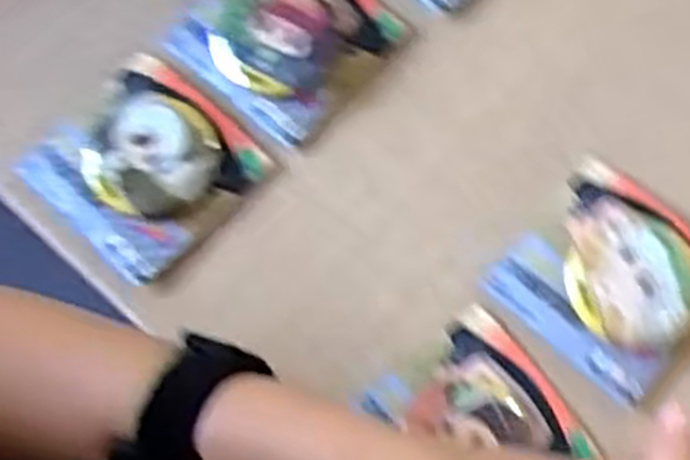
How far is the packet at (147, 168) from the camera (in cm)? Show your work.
Edges: (213, 99), (79, 235)
Physical span ≈ 8.7 cm
Span in the image = √((213 - 79)² + (235 - 99)²) = 191 px
Focal length ≈ 1020 px
Depth = focal length · physical span / span in the image = 1020 · 8.7 / 191 = 46.5 cm
